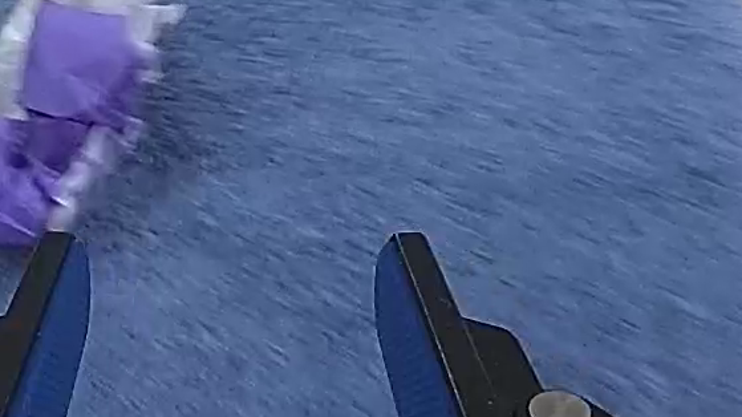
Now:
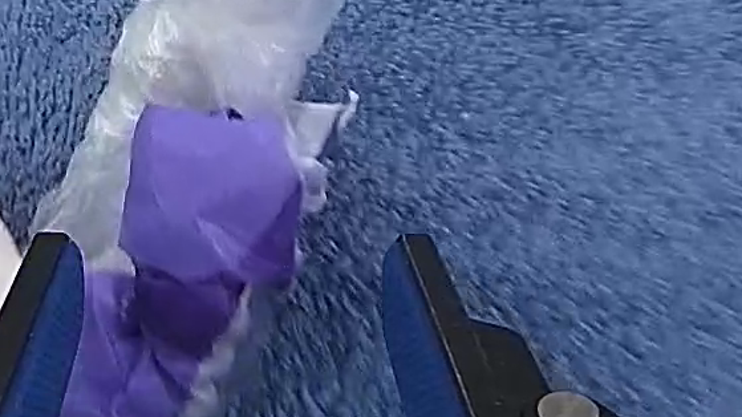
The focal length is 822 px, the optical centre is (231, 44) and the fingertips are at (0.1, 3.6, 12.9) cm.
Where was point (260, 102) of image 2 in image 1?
[118, 10]
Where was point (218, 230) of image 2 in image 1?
[80, 82]
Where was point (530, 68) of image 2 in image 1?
[318, 9]
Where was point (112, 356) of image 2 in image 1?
[3, 174]
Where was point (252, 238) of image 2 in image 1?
[103, 91]
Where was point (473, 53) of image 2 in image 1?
out of view
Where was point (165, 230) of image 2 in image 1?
[45, 83]
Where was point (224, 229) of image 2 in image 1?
[84, 81]
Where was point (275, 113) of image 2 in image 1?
[127, 18]
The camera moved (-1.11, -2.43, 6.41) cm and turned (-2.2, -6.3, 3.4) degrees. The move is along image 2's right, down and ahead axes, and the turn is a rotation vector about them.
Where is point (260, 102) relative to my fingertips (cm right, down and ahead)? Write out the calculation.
Same point in image 1: (118, 10)
Lens distortion: small
Corrected for the turn = (118, 10) rotated by (2.2, 6.3, -3.4) degrees = (206, -17)
Shift in y = -17 - 102 = -119 px
Pixels from centre = -17 - 44 = -61 px
Depth = (focal length * move down - pixels from centre * move ahead) / shift = (822 * (-2.43) - (-61) * 6.41) / (-119) = (-1997.46 - (-391.01)) / (-119) = -1606.45 / (-119) = 13.5 cm
Right of the camera = (x - centre x) * depth / focal length = (260 - 231) * 13.5 / 822 = 0.5 cm
Down from the camera = (y - centre y) * depth / focal length = (102 - 44) * 13.5 / 822 = 1.0 cm
From the fingertips = (right, down, depth) - fingertips = (0.5, 1.0, 13.5) - (0.1, 3.6, 12.9) = (0.4, -2.6, 0.6) cm
Would the fingertips close on that exact spot? no
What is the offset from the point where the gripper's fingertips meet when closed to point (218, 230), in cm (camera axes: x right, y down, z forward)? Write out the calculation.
Same point in image 1: (80, 82)
Lens distortion: small
Corrected for the turn = (80, 82) rotated by (2.2, 6.3, -3.4) degrees = (174, 56)
Shift in y = 56 - 230 = -174 px
Pixels from centre = 56 - 44 = 12 px
Depth = (focal length * move down - pixels from centre * move ahead) / shift = (822 * (-2.43) - 12 * 6.41) / (-174) = (-1997.46 - 76.92) / (-174) = -2074.38 / (-174) = 11.9 cm
Right of the camera = (x - centre x) * depth / focal length = (218 - 231) * 11.9 / 822 = -0.2 cm
Down from the camera = (y - centre y) * depth / focal length = (230 - 44) * 11.9 / 822 = 2.7 cm
From the fingertips = (right, down, depth) - fingertips = (-0.2, 2.7, 11.9) - (0.1, 3.6, 12.9) = (-0.3, -0.9, -1.0) cm
Would the fingertips close on that exact spot? maybe
